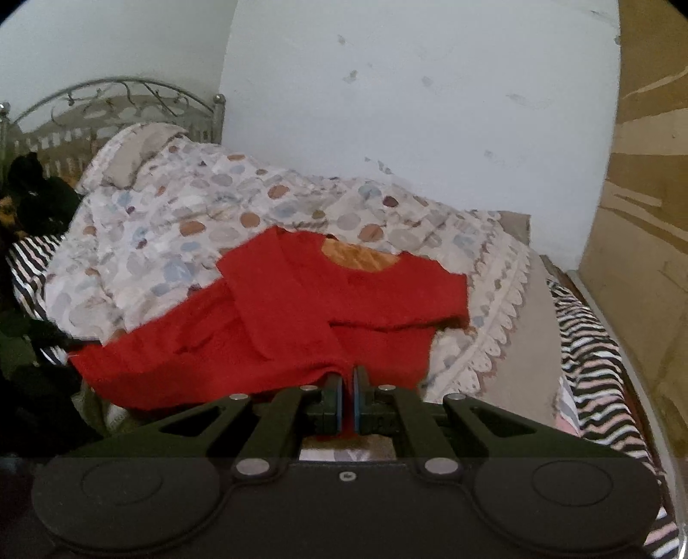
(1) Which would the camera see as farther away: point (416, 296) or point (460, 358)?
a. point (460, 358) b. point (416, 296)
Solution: b.
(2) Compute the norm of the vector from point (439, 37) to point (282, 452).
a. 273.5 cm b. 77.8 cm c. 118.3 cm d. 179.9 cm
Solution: d.
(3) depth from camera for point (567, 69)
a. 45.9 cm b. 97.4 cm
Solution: b.
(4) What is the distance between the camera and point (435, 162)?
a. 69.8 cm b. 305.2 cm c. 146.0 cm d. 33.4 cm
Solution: c.
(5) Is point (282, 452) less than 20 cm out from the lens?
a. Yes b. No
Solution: a.
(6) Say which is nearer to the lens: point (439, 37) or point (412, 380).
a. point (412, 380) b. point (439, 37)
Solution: a.
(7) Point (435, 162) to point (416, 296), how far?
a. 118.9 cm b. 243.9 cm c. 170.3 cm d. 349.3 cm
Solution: a.
